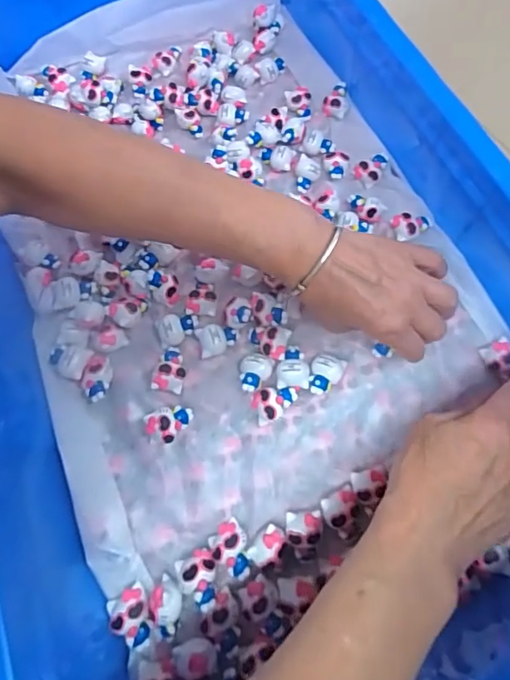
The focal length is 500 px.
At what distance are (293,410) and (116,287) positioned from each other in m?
0.19

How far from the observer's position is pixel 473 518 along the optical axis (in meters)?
0.30

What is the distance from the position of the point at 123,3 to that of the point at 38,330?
34.1 centimetres

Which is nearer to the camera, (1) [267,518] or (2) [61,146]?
(2) [61,146]

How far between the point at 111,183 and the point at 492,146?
0.26m

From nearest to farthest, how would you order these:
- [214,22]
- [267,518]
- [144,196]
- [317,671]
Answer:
[317,671], [144,196], [267,518], [214,22]

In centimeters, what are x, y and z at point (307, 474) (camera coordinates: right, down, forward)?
(4.2, 8.8, 41.5)

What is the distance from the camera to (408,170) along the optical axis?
45.4cm

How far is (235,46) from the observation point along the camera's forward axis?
1.573ft

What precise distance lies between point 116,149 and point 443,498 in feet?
0.89

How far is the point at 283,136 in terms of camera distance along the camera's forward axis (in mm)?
452

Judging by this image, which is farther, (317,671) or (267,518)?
(267,518)

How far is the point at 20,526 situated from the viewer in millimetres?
355

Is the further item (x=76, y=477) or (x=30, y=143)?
(x=76, y=477)

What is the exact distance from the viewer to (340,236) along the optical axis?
0.34m

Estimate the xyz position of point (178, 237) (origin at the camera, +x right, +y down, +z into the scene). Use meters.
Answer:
(-0.049, -0.072, 0.323)

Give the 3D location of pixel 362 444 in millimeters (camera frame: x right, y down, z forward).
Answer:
(85, 69, 417)

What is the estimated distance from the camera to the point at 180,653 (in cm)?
39.0

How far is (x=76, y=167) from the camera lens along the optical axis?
0.28 meters

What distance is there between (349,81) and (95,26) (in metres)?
0.28

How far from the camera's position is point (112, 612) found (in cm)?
40.4

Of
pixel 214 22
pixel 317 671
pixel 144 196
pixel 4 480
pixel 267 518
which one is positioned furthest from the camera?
pixel 214 22

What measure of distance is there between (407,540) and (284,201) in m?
0.20
